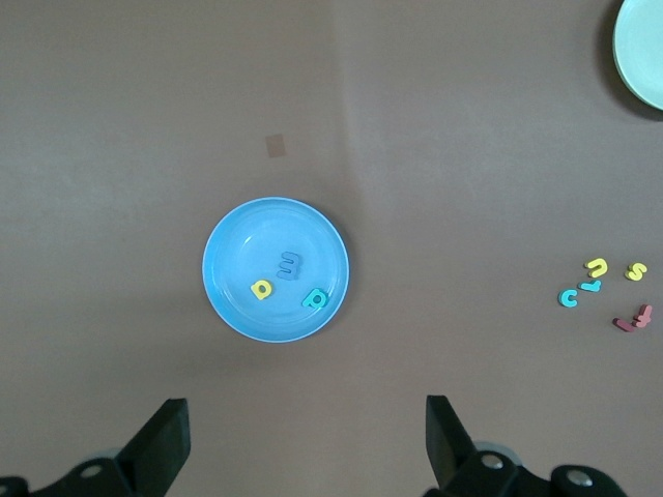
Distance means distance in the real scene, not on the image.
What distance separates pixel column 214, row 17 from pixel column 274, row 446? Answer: about 0.608 metres
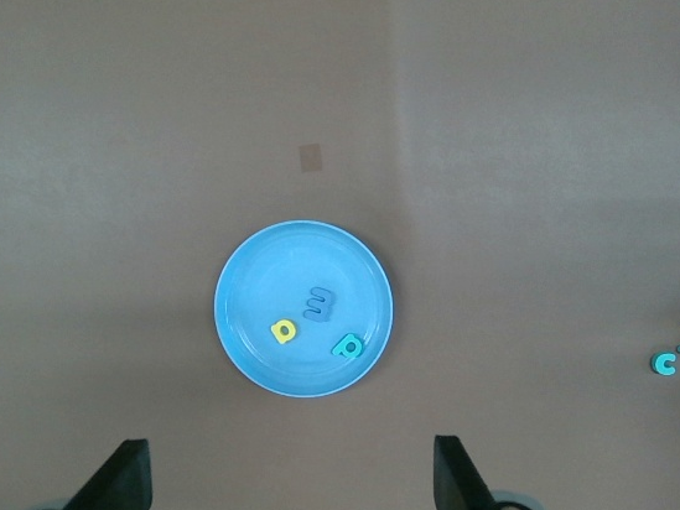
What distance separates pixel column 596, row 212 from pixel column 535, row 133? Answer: about 0.110 metres
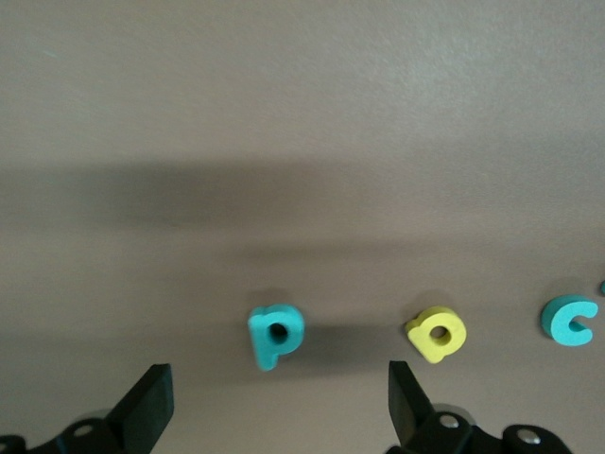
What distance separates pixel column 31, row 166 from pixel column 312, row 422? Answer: about 0.188 metres
